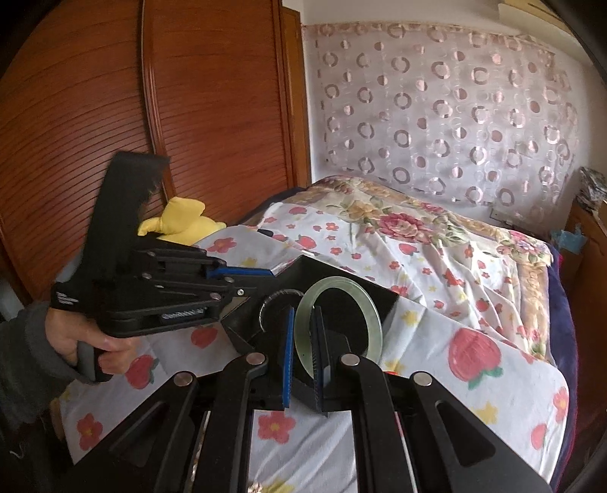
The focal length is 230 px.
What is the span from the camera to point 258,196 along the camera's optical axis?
115.2cm

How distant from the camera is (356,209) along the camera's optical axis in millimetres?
1059

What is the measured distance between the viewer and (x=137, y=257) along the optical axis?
0.154 m

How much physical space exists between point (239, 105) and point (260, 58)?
0.290m

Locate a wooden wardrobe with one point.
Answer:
(114, 114)

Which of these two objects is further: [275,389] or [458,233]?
[458,233]

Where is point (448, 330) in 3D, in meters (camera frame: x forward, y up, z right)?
(0.233, -0.089, 0.177)

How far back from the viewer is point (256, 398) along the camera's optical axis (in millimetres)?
62

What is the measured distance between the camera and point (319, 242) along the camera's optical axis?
2.862ft

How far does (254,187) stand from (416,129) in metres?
1.355

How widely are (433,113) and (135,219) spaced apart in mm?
1939

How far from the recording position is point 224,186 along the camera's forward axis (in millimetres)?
965

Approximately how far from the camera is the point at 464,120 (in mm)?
1183

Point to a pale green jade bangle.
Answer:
(364, 307)

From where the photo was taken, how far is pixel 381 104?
1.518m

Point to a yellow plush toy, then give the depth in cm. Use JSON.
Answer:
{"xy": [182, 224], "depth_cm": 63.9}

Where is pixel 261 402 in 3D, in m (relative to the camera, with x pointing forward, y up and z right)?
(0.063, -0.046, -0.013)

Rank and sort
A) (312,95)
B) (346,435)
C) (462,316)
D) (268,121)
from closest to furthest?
(346,435)
(462,316)
(268,121)
(312,95)

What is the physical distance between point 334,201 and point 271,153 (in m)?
0.414

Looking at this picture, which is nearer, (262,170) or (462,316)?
(462,316)
